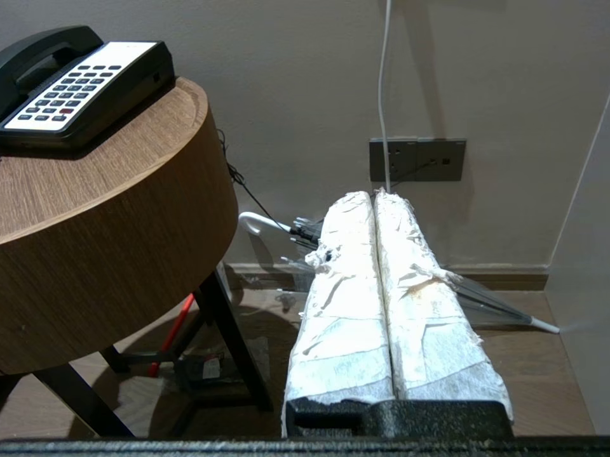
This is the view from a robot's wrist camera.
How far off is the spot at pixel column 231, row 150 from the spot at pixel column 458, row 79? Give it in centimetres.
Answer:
Approximately 43.1 centimetres.
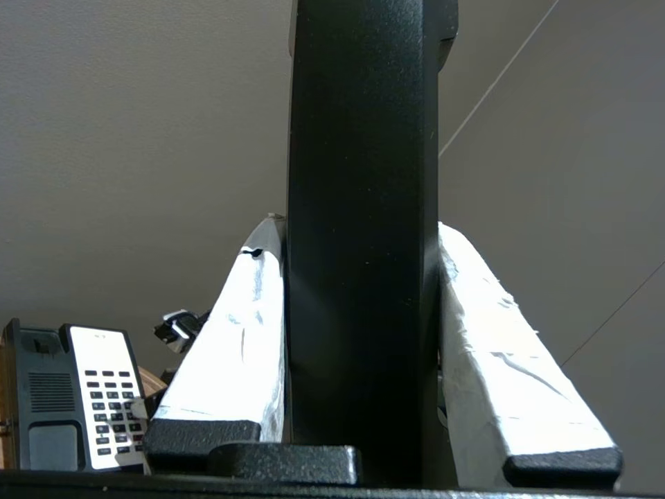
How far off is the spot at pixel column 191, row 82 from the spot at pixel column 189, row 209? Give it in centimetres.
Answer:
Approximately 21.6 centimetres.
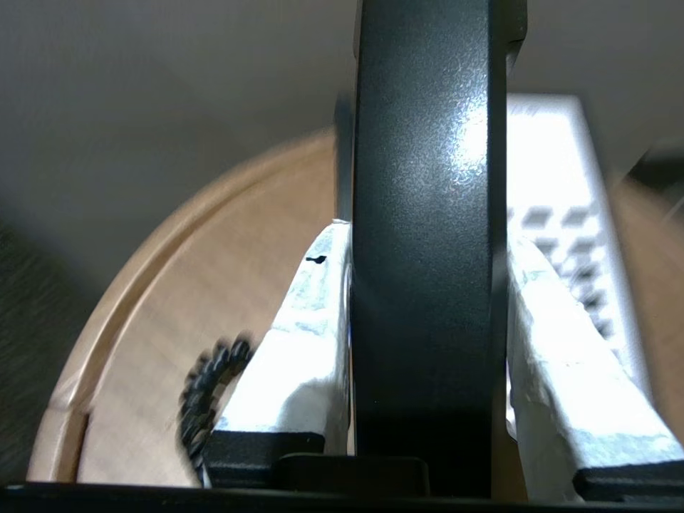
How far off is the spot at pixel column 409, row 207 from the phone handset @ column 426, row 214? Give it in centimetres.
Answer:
Approximately 0.4 centimetres.
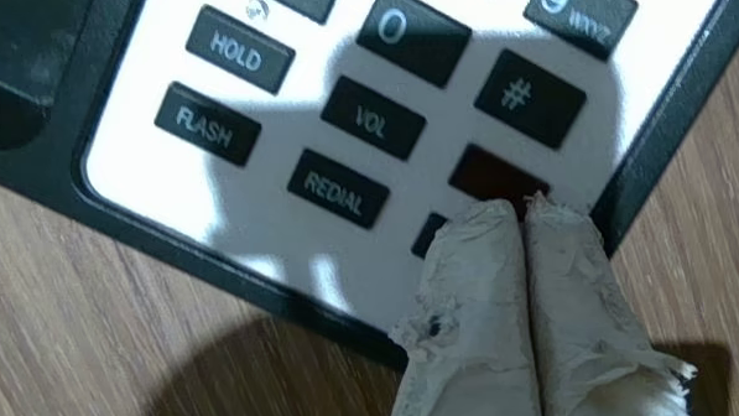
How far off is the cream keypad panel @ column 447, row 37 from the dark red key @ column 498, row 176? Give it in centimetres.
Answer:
Approximately 2.2 centimetres.
